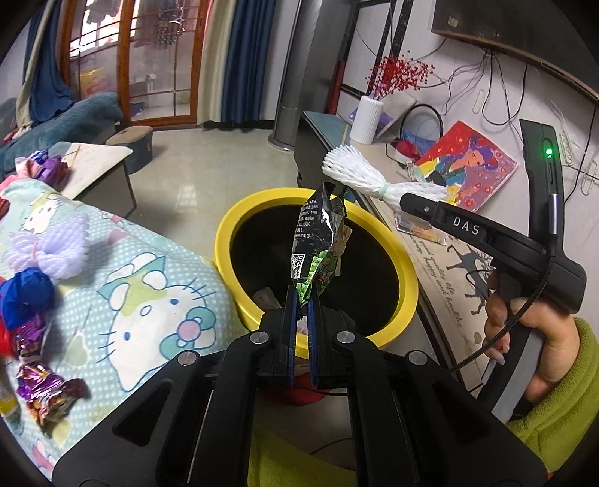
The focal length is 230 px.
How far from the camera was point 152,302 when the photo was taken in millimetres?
144

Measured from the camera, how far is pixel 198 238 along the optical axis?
94.5 cm

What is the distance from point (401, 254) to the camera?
328 millimetres

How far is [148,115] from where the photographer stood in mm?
1721

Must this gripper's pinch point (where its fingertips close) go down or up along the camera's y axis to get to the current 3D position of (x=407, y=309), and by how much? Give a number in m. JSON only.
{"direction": "down", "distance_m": 0.051}

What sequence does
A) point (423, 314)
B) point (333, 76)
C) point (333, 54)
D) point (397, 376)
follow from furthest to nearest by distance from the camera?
point (333, 76), point (333, 54), point (423, 314), point (397, 376)

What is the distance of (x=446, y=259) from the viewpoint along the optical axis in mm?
461

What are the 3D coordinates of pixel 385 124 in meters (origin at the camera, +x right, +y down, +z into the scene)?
(0.393, -0.520, 0.904)

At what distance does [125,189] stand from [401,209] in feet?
2.905

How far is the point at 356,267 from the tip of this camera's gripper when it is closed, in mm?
287

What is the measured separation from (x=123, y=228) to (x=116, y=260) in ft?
0.192

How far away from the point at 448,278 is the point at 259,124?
197.3 centimetres

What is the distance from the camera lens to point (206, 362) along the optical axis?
0.067 meters

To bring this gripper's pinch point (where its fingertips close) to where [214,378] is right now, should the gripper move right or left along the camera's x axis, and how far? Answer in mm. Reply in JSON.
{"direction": "left", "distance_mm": 28}

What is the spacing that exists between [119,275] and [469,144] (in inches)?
35.61

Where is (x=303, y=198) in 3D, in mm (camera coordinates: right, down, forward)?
(6, -66, 374)

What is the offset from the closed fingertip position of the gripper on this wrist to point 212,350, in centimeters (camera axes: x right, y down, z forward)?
(-6.2, 4.5, 1.3)

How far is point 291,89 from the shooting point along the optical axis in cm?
139.8

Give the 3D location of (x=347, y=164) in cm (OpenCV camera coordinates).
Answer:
(5.3, -8.1, 23.8)

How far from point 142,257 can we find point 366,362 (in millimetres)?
199

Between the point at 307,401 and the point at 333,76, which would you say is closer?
the point at 307,401

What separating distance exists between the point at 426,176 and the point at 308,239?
2.440 feet

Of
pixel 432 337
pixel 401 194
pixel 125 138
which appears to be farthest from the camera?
pixel 125 138

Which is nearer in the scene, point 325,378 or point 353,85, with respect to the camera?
point 325,378

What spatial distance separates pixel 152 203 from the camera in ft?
3.386

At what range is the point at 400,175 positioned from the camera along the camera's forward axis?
71.8 cm

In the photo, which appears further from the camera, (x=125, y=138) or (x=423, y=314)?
(x=125, y=138)
